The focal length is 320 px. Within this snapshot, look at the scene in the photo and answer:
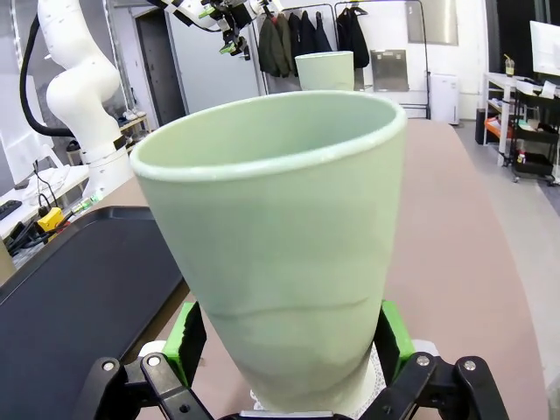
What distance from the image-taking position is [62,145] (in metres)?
2.71

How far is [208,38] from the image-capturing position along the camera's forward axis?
3.51 m

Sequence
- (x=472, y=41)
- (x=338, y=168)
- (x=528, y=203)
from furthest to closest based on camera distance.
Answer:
1. (x=472, y=41)
2. (x=528, y=203)
3. (x=338, y=168)

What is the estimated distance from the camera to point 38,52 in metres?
2.30

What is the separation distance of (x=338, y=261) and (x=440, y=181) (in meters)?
0.35

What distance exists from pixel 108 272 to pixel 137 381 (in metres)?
0.25

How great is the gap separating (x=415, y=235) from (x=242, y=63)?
3.97 meters

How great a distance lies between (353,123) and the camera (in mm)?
108

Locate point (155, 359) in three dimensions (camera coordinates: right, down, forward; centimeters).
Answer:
(-4.4, 4.8, 9.9)

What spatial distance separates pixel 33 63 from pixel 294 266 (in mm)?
3828

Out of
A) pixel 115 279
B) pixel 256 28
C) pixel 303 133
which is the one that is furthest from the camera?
pixel 256 28

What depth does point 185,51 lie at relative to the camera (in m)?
3.64

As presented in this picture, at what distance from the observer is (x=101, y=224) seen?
406 mm

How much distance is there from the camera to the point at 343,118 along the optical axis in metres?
0.11

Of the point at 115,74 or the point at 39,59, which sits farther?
the point at 39,59

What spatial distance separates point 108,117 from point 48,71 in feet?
10.34

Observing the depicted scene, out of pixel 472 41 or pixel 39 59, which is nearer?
pixel 39 59

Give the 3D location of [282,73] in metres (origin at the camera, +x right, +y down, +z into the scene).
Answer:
(0.009, -1.750, 3.483)

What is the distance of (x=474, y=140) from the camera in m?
2.75

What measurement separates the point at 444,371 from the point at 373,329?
3.2 centimetres

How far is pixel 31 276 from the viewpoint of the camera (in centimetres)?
31.8

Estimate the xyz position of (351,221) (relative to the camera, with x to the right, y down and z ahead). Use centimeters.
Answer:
(1.6, 0.0, 7.0)

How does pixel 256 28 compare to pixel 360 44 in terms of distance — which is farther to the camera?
pixel 256 28
